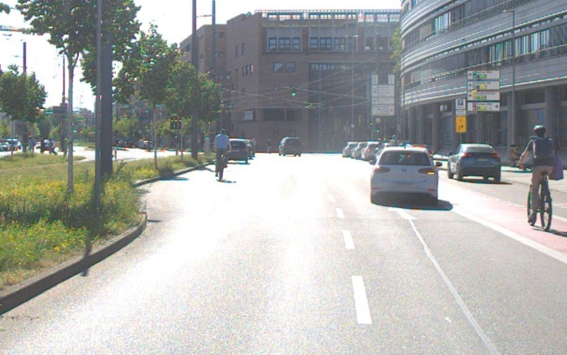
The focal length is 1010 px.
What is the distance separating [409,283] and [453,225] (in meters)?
8.35

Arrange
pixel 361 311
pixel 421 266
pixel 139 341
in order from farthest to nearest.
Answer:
pixel 421 266 > pixel 361 311 > pixel 139 341

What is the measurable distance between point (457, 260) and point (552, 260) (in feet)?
4.23

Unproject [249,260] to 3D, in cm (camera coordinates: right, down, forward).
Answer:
(-43, 95, 1237)

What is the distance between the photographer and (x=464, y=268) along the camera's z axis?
12508mm

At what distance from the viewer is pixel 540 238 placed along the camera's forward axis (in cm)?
1667

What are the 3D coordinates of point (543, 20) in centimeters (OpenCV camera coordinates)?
(1431, -821, 5608)

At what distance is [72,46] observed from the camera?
2223cm

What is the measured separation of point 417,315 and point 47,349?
340 cm

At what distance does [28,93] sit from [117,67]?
35316 millimetres

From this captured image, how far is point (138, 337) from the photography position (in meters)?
7.44

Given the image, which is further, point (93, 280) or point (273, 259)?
point (273, 259)

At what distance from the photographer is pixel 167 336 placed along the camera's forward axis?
7552mm

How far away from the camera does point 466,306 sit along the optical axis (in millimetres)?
9521

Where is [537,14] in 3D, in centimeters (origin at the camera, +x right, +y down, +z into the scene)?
(1407, -864, 5657)

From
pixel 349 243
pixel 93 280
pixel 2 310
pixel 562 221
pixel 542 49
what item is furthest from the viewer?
pixel 542 49

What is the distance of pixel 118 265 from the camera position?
11601mm

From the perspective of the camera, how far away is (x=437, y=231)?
17.6 meters

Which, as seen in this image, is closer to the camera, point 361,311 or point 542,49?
point 361,311

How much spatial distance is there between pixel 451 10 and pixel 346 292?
6565cm

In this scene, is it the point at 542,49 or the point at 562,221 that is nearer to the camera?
the point at 562,221

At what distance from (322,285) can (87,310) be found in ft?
9.53

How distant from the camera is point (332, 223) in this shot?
18.7 m
